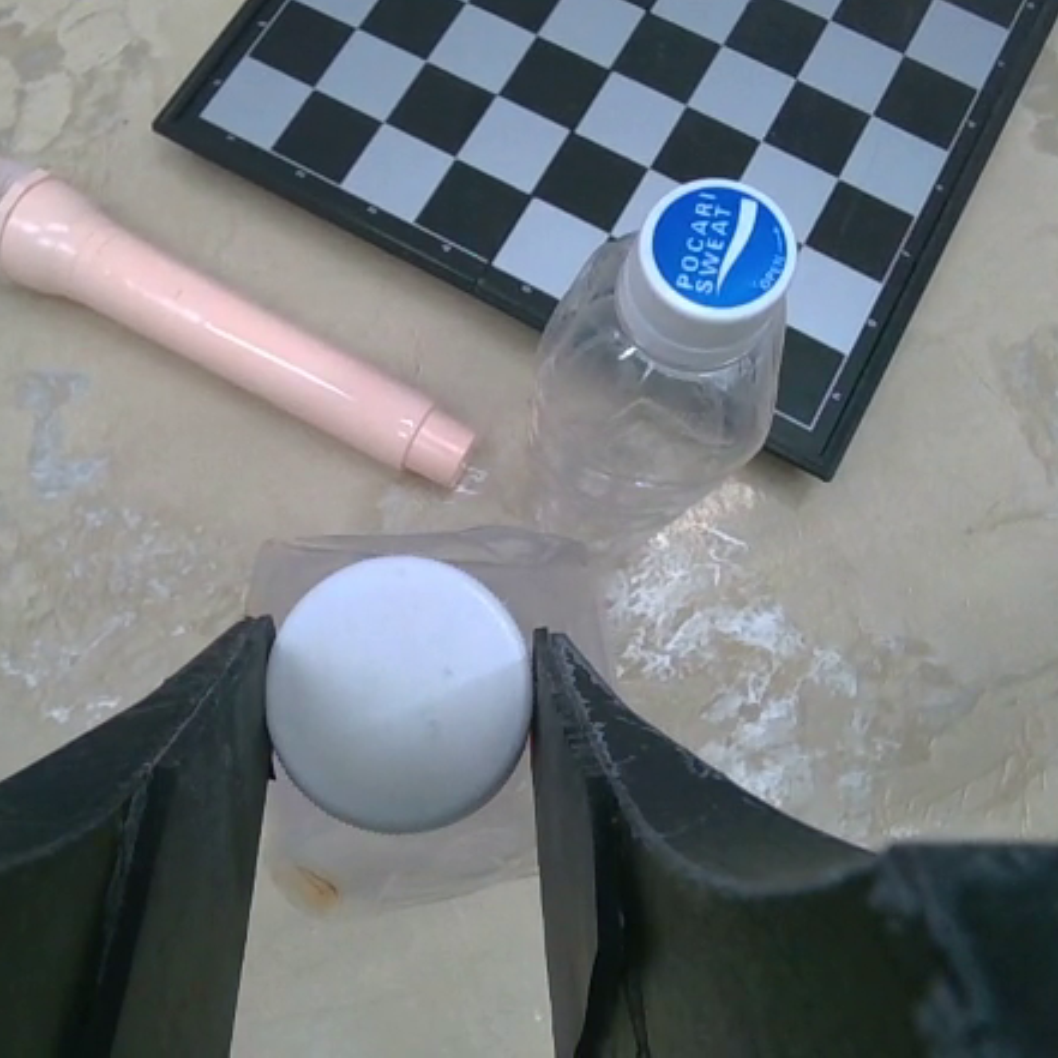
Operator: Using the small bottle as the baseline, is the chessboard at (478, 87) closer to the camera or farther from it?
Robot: farther
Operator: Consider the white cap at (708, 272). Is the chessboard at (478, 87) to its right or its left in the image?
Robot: left
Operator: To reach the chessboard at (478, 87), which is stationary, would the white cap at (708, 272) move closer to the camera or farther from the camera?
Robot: farther
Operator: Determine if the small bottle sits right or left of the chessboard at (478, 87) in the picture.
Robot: right
